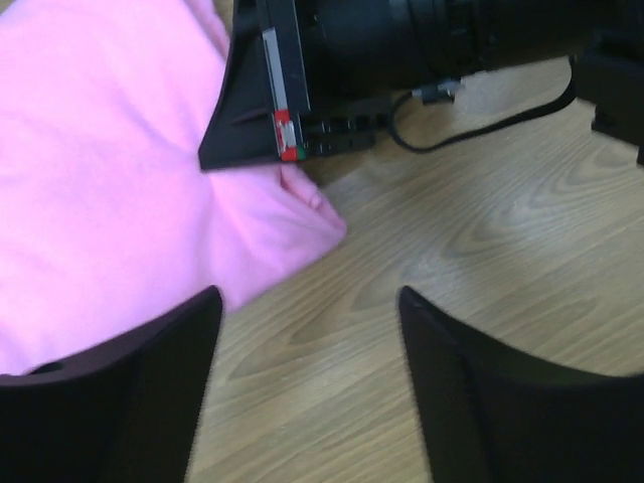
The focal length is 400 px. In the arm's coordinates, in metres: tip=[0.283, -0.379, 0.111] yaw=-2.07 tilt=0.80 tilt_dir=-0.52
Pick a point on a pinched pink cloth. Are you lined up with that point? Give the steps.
Pinched pink cloth: at (117, 230)
Going straight down, the gripper lands at: (311, 266)
Gap right in the image ≈ -0.119 m
Gap up in the image ≈ 0.023 m
Image right, in the arm's axes = (cos(yaw), sin(yaw)) = (cos(-2.07), sin(-2.07)) = (-0.479, -0.878)
Image up, in the arm's axes = (-sin(yaw), cos(yaw)) = (0.878, -0.479)
Move = gap right × image right + gap up × image up = -0.119 × (-0.479, -0.878) + 0.023 × (0.878, -0.479) = (0.077, 0.093) m
Target = tip + move = (0.283, -0.379) + (0.077, 0.093) = (0.360, -0.286) m
Distance to move = √(0.077² + 0.093²) = 0.121 m
Lined up (within 0.02 m)? 0.121 ≥ 0.02, so no
